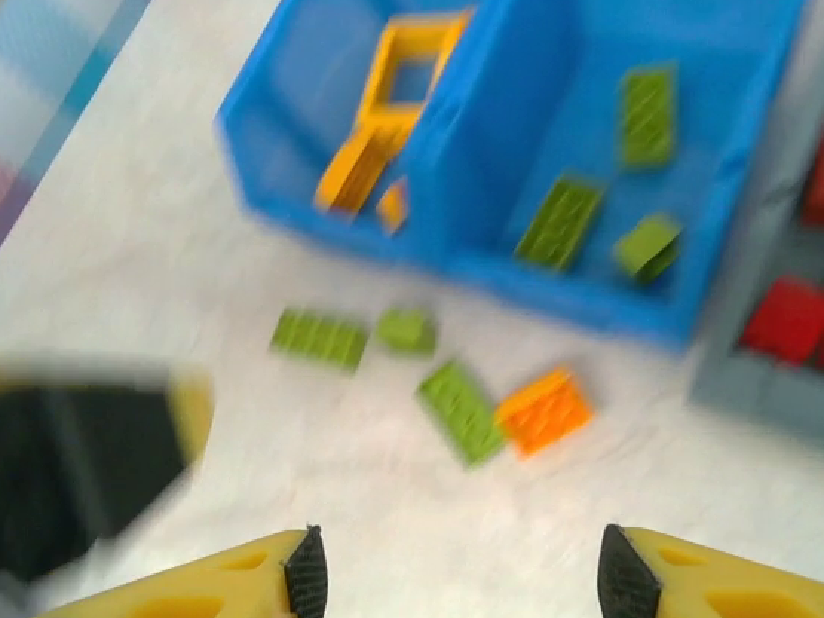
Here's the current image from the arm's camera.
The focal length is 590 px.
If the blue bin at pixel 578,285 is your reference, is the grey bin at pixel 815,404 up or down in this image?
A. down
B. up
A
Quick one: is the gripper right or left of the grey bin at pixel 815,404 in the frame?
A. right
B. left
B
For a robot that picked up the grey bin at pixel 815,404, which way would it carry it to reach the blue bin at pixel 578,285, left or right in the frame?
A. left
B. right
A
